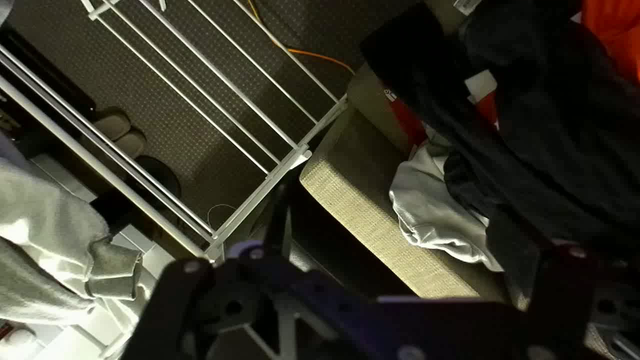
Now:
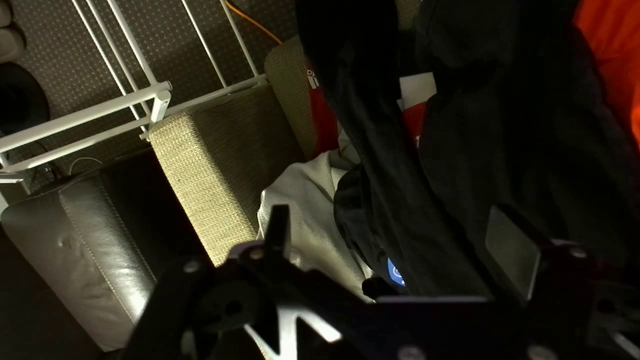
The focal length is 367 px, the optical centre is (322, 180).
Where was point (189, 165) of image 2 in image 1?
[334, 191]
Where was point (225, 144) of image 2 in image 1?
[351, 168]
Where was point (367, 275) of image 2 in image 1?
[486, 224]
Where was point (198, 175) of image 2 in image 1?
[343, 196]
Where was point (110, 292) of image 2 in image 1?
hidden
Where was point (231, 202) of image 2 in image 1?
[372, 206]
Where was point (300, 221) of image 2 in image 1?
[425, 203]
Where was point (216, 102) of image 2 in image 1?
[333, 141]
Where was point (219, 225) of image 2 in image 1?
[368, 224]
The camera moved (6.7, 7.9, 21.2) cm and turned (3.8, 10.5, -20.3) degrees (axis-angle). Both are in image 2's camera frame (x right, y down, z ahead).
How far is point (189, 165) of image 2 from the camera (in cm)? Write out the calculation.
In image 1: (334, 191)
Lens distortion: small
With the camera's turn undone = (334, 191) rotated by (-3.8, -10.5, 20.3) degrees = (259, 207)
Parallax in x = 259 - 189 = 70 px
Pixels from centre = 259 - 322 = -63 px
Depth = (focal length · move right - pixels from centre · move ahead) / parallax = (367 · 6.7 - (-63) · 21.2) / 70 = (2458.9 - (-1335.6)) / 70 = 3794.5 / 70 = 54.2 cm
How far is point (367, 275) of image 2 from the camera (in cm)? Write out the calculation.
In image 1: (486, 224)
Lens distortion: small
With the camera's turn undone = (486, 224) rotated by (-3.8, -10.5, 20.3) degrees = (386, 286)
Parallax in x = 386 - 367 = 19 px
Pixels from centre = 386 - 322 = 64 px
Depth = (focal length · move right - pixels from centre · move ahead) / parallax = (367 · 6.7 - 64 · 21.2) / 19 = (2458.9 - 1356.8) / 19 = 1102.1 / 19 = 58.0 cm
